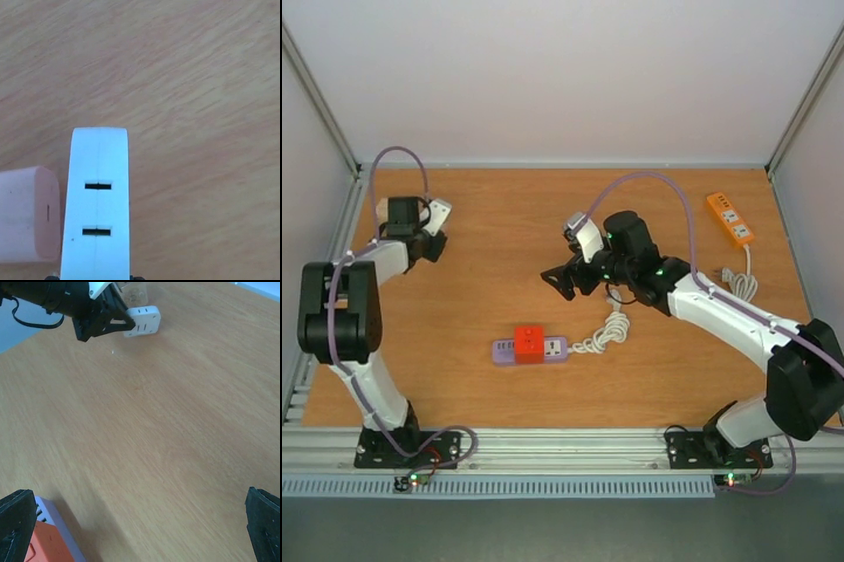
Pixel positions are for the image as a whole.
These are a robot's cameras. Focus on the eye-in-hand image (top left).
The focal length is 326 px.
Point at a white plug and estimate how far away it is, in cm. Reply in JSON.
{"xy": [94, 198], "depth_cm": 8.5}
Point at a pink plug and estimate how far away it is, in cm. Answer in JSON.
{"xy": [5, 216], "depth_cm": 13.9}
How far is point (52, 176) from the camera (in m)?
0.155
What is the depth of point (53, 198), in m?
0.153
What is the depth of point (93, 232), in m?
0.083
